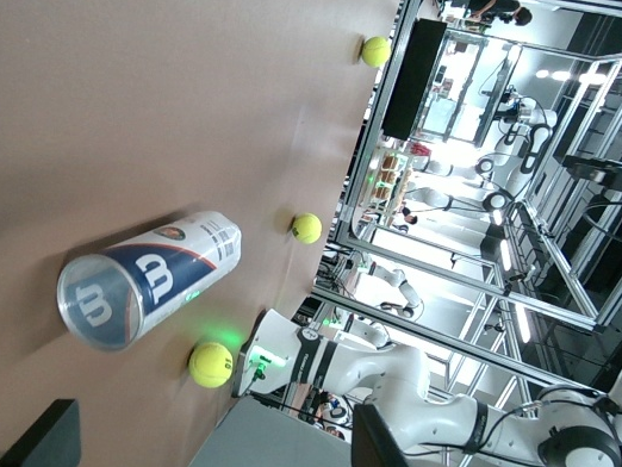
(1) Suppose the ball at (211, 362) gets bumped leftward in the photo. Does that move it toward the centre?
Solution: no
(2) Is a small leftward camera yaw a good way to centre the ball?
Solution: yes
